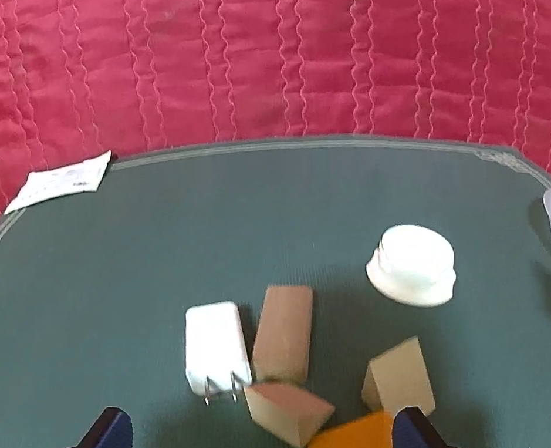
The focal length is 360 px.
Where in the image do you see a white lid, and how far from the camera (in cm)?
(412,273), 21.1 cm

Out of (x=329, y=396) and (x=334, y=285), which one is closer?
(x=329, y=396)

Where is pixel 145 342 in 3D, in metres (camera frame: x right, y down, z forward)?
(-0.076, 0.067, 0.193)

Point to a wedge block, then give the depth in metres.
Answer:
[289,414], 0.128 metres

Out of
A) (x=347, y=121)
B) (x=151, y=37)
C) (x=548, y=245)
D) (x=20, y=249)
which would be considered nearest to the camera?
(x=548, y=245)

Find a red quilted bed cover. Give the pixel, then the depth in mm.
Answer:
(204, 15), 429 mm

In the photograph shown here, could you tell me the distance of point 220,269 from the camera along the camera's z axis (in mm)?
251

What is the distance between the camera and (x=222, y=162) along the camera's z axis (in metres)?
0.432

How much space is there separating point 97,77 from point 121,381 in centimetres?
44.2

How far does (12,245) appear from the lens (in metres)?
0.314

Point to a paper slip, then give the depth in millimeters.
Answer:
(63,185), 417 millimeters

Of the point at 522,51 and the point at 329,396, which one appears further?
the point at 522,51

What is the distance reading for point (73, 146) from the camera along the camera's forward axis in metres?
0.481

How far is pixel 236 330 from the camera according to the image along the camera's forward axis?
0.570 ft

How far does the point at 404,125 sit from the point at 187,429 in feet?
1.671

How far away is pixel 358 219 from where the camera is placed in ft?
0.994

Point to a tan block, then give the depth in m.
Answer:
(401, 376), 0.144 m

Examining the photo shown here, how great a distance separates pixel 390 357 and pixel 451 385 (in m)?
0.049

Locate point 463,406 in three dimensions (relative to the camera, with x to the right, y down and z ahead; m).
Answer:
(0.097, 0.086, 0.146)

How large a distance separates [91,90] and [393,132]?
1.453 ft

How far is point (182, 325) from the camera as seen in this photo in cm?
20.5

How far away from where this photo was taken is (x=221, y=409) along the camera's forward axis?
154 mm

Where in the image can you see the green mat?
[204, 226]
